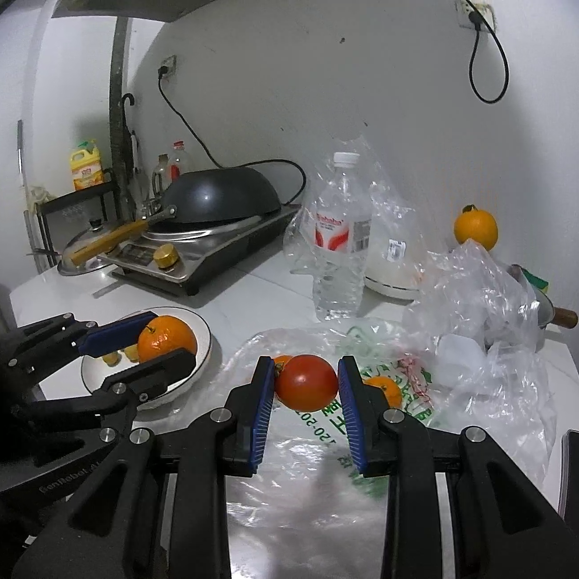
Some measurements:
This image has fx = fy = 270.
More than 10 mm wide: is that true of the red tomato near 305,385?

yes

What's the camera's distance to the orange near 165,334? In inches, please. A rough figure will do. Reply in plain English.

From the viewpoint of this photo, the orange near 165,334 is 5 in away.

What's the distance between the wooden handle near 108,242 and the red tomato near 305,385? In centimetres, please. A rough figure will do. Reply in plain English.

Taking depth into account, the wooden handle near 108,242 and the red tomato near 305,385 are 50 cm apart.

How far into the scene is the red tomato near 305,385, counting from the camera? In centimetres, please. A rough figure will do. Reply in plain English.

Relative to the camera, the red tomato near 305,385 sits at a depth of 11 cm.

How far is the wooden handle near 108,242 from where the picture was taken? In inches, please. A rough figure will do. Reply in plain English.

The wooden handle near 108,242 is at a depth of 16 in.

